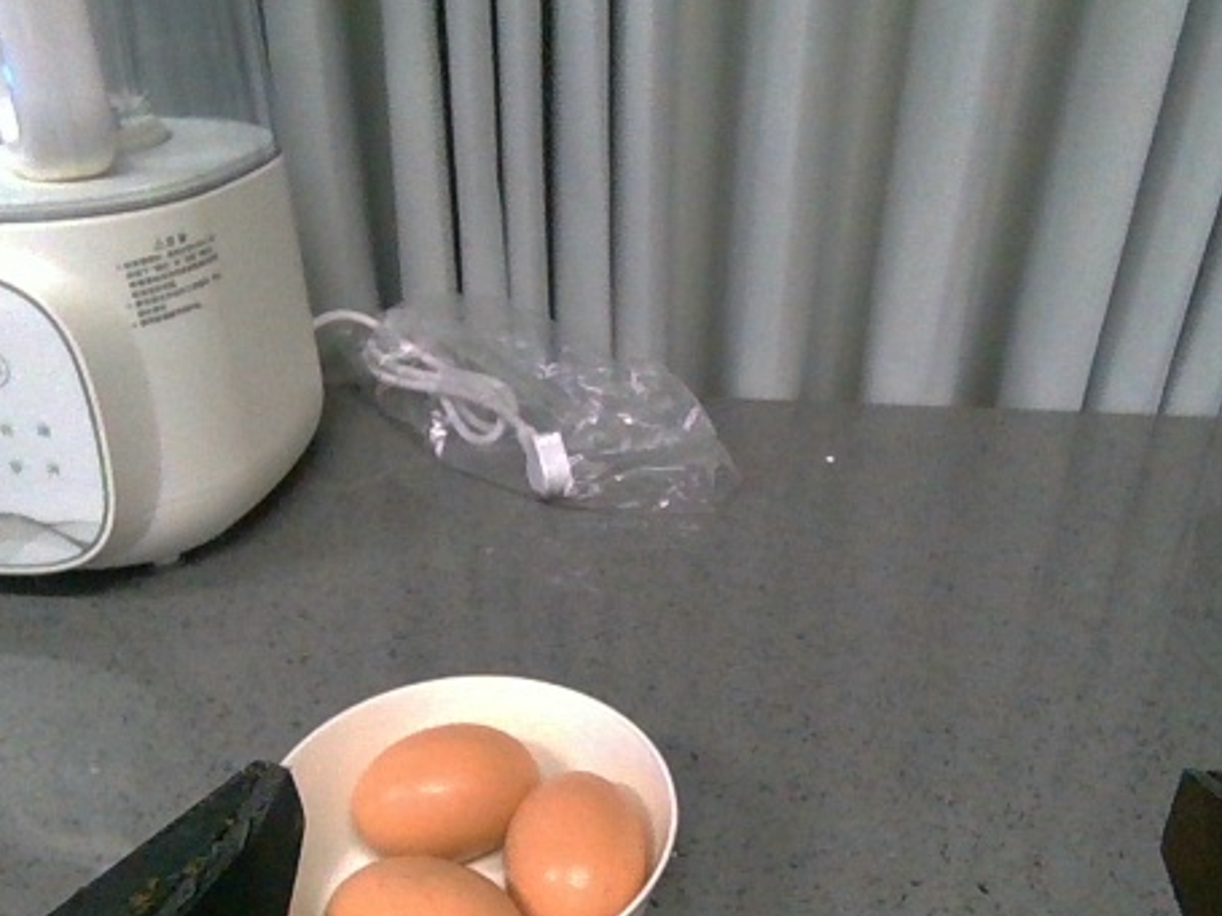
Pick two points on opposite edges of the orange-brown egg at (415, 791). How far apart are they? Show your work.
Actual size ≈ 5.3 cm
Edge pixels: (355, 791), (527, 791)
Size in pixels = 527 - 355 = 172 px
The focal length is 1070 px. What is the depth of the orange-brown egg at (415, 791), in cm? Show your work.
Depth = focal length × actual size / size in pixels = 1070 × 5.3 / 172 = 33.0 cm
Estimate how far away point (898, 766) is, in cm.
38.9
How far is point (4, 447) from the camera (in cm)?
42.0
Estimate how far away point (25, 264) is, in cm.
38.8
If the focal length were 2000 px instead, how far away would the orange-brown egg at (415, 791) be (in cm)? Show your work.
Depth = focal length × actual size / size in pixels = 2000 × 5.3 / 172 = 61.6 cm
